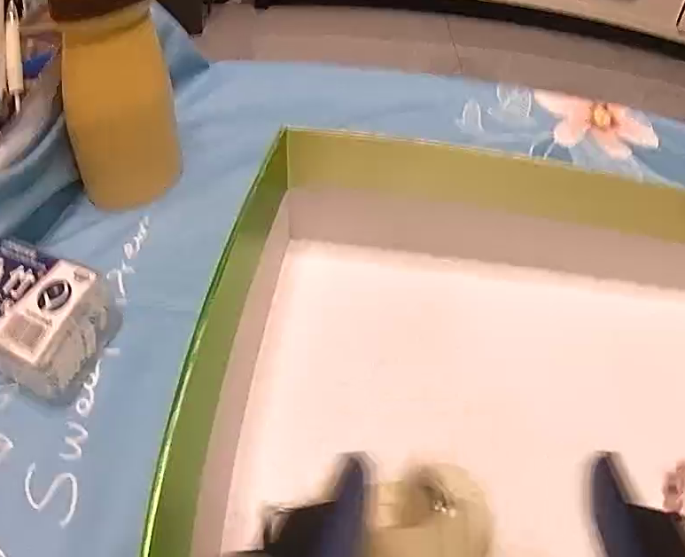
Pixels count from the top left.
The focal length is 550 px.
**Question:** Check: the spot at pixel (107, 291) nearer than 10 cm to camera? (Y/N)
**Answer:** N

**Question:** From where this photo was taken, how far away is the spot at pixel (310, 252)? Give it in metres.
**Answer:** 0.290 m

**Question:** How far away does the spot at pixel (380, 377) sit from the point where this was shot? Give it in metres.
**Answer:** 0.241 m

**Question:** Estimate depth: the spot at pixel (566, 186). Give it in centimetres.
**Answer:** 24.0 cm

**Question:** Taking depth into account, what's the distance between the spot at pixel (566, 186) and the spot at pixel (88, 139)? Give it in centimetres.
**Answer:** 26.2 cm

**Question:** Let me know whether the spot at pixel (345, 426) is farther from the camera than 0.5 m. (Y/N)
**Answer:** N

